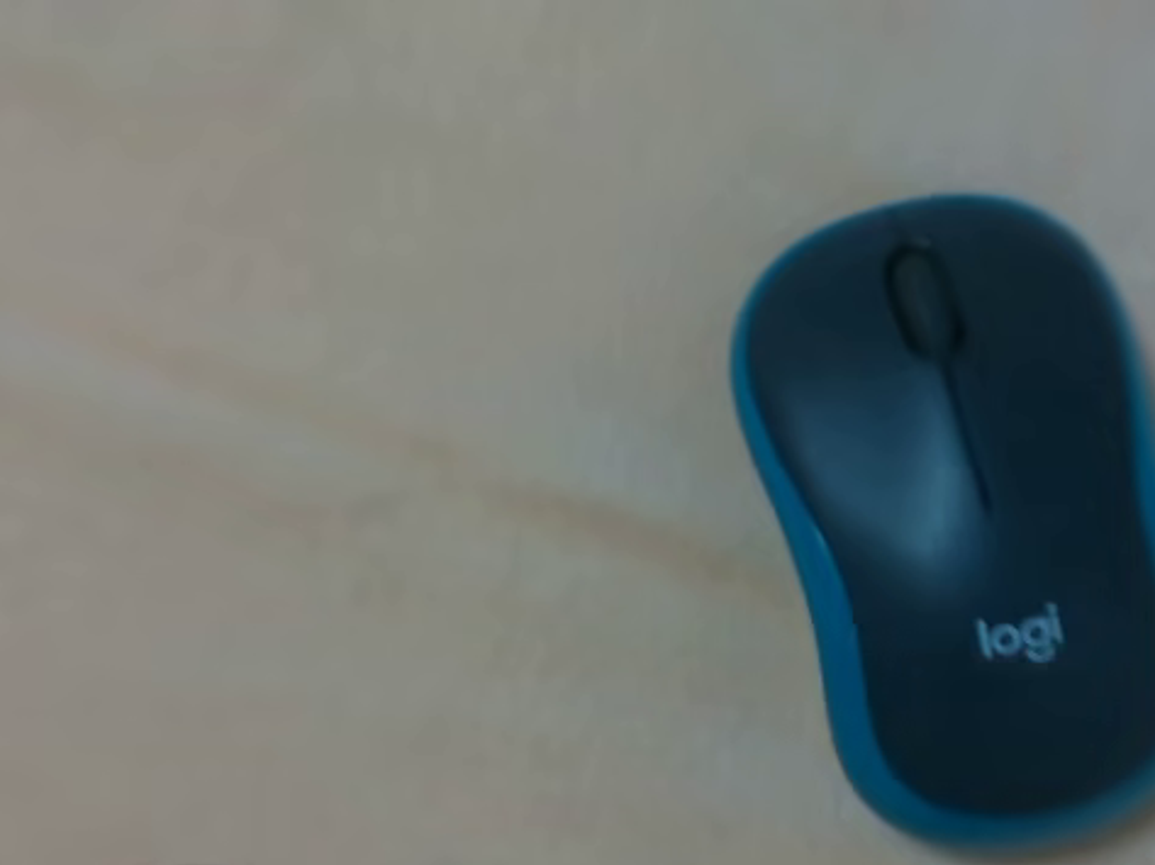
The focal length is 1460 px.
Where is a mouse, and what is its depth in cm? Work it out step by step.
Location: (946, 395)
Edge pixels: (887, 205), (1073, 839)
Size in pixels = √((1073 − 887)² + (839 − 205)²) = 661 px
Actual size ≈ 9.3 cm
Depth = focal length × actual size ÷ size in pixels = 1460 × 9.3 ÷ 661 = 20.5 cm
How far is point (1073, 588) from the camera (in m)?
0.189
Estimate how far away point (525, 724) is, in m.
0.225
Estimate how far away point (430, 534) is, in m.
0.226
